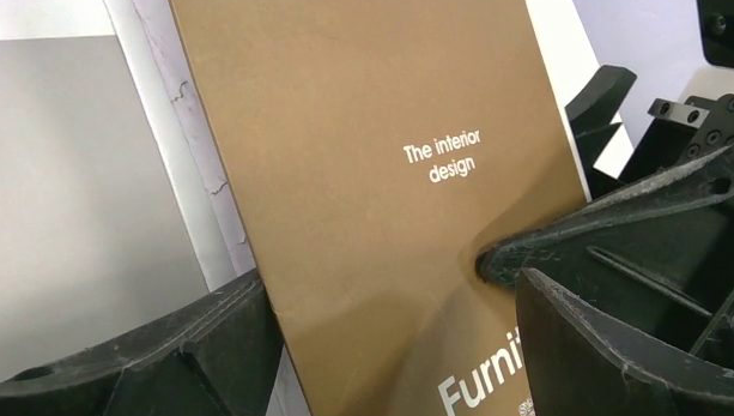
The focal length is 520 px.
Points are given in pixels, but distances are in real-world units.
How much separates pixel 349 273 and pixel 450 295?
0.04m

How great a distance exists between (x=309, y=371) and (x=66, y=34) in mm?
108

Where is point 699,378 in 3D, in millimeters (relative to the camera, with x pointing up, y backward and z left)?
(-23, -65, -45)

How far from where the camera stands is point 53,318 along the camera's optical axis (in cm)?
13.0

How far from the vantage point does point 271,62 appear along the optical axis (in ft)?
0.44

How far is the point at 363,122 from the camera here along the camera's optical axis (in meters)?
0.15

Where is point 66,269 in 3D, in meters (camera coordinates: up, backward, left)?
(-0.015, -0.133, 0.073)

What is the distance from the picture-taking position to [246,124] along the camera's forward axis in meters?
0.13

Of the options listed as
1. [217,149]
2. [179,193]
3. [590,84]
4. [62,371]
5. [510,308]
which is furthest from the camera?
[590,84]

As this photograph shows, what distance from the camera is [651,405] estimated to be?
5.8cm

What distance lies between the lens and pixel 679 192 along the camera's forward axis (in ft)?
0.54

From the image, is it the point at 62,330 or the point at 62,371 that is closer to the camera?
the point at 62,371

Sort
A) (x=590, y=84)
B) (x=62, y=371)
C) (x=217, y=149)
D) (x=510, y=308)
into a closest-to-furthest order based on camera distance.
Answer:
(x=62, y=371) → (x=217, y=149) → (x=510, y=308) → (x=590, y=84)

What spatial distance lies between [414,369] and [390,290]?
2.5cm

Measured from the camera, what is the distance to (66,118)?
13.9cm

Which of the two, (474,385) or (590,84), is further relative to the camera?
(590,84)

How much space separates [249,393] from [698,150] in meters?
0.19

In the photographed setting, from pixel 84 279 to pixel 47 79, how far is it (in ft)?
0.17

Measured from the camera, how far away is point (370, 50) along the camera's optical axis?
15.2 centimetres

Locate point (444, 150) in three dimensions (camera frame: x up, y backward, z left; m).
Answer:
(0.018, -0.165, -0.025)

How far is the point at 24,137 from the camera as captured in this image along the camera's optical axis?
0.13 meters

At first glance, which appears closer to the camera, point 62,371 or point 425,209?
point 62,371
